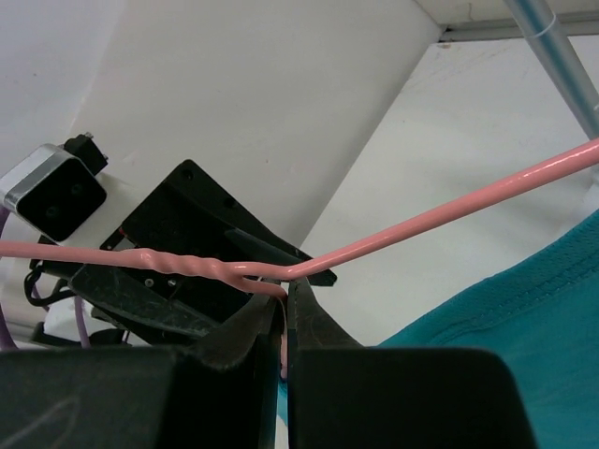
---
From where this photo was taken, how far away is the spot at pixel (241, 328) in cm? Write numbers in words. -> Nine centimetres
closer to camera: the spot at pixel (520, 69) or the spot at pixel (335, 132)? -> The spot at pixel (520, 69)
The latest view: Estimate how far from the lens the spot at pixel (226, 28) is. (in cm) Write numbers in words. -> Seventy-one centimetres
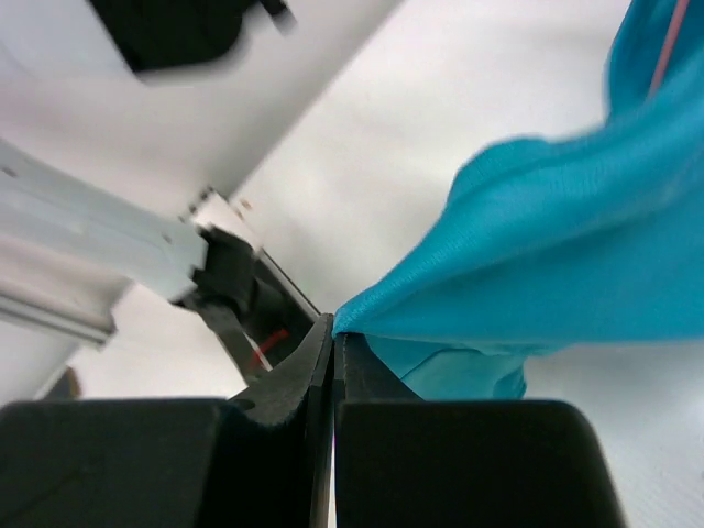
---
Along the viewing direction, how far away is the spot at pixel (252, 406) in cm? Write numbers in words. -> Seven centimetres
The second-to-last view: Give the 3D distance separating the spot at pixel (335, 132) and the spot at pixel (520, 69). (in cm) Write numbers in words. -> Thirty-nine centimetres
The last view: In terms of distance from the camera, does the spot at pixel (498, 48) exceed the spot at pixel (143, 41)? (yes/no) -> Yes
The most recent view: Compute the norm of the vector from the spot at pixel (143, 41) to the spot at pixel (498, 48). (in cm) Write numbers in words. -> Forty-seven centimetres
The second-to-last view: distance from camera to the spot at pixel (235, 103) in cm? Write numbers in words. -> Seventy-eight centimetres
